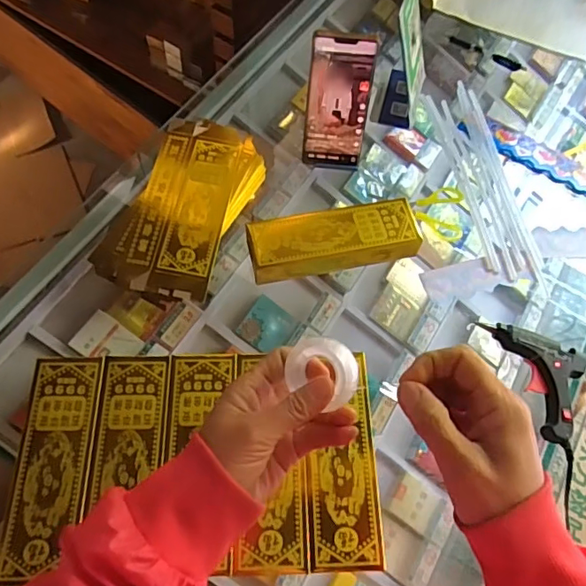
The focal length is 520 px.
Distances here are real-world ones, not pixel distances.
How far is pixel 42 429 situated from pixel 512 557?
405 millimetres

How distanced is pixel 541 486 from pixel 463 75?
0.791 meters

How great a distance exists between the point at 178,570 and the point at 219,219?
38.7 cm

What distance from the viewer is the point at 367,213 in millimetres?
604

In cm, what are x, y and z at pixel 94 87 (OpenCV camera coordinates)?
(-60.1, -62.3, 156.2)

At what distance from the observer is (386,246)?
0.589 metres

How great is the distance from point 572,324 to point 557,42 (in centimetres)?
43.3

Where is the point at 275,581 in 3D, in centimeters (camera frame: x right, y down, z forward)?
(-2.0, 32.6, 58.4)

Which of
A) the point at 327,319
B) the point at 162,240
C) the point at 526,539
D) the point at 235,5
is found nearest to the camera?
the point at 526,539

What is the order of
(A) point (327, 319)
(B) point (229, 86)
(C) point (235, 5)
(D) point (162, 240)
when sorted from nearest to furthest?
(D) point (162, 240) → (A) point (327, 319) → (B) point (229, 86) → (C) point (235, 5)

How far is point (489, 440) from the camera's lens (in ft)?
0.941

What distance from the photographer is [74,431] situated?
1.569ft

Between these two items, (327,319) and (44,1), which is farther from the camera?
(44,1)

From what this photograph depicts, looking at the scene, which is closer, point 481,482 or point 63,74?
point 481,482

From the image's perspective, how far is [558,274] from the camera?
0.844 meters

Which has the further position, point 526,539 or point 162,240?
point 162,240

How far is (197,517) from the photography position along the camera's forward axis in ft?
0.998

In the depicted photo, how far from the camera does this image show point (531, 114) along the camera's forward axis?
36.63 inches

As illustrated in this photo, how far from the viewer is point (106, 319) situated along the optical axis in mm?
602

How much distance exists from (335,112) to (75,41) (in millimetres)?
1204

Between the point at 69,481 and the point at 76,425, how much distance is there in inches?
1.94

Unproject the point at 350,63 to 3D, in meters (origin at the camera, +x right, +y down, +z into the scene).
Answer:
(0.065, -0.261, 0.588)

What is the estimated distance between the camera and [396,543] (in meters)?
0.646
